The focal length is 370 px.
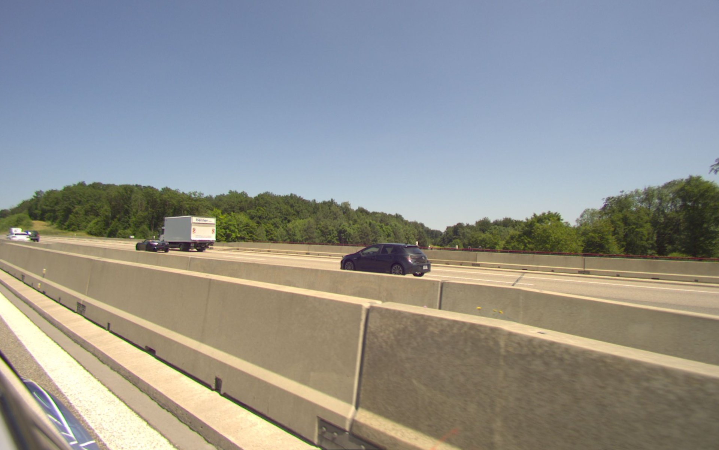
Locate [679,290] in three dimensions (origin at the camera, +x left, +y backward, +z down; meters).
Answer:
(-13.08, -15.00, 2.61)

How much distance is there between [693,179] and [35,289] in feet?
320

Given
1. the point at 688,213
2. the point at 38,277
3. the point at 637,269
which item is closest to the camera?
the point at 38,277

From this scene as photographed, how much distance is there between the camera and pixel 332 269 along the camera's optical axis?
20.2 m

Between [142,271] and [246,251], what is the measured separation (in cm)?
3196

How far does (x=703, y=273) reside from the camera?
55.6 ft

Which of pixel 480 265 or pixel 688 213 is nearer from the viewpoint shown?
pixel 480 265

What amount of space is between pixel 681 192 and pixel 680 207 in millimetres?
2759

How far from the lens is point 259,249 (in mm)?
39751

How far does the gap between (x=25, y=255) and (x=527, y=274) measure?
71.2ft

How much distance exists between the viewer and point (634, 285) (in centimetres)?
1635

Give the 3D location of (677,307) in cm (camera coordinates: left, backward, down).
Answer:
(-896, -1033, 224)

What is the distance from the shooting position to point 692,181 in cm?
7223

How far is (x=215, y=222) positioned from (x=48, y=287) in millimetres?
29119

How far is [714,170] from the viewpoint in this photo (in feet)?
228

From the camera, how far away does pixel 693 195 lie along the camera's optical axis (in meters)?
72.8

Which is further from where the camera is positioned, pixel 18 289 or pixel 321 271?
pixel 321 271

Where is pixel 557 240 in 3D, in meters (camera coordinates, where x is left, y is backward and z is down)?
(-27.69, -50.90, 2.23)

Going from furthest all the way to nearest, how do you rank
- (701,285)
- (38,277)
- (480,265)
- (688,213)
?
(688,213)
(701,285)
(480,265)
(38,277)

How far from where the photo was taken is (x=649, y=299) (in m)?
11.9

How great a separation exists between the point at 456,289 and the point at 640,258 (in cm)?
1308

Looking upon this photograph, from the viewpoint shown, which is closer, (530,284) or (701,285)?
(530,284)

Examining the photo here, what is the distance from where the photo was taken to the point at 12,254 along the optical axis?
1209 cm
